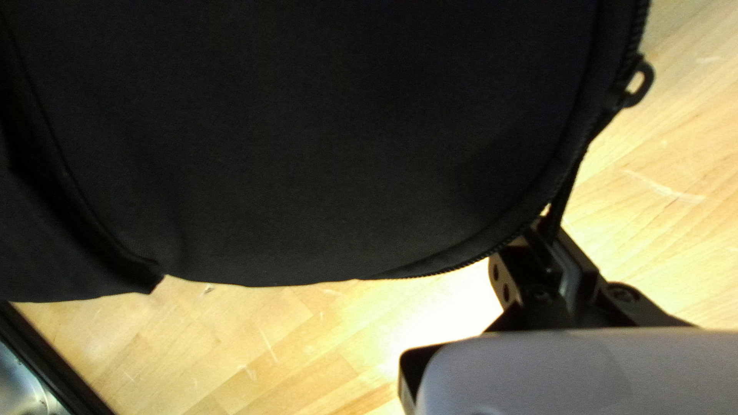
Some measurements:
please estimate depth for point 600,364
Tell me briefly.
From the lens, point 600,364 is about 7.3 centimetres away.
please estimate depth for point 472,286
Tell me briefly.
From the lens, point 472,286 is about 24.2 centimetres away.
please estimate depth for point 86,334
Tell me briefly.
From the lens, point 86,334 is about 40.1 centimetres away.
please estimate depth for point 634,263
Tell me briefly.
From the lens, point 634,263 is about 20.6 centimetres away.
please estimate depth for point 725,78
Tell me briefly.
From the lens, point 725,78 is about 17.0 centimetres away.
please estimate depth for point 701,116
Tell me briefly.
From the lens, point 701,116 is about 17.7 centimetres away.
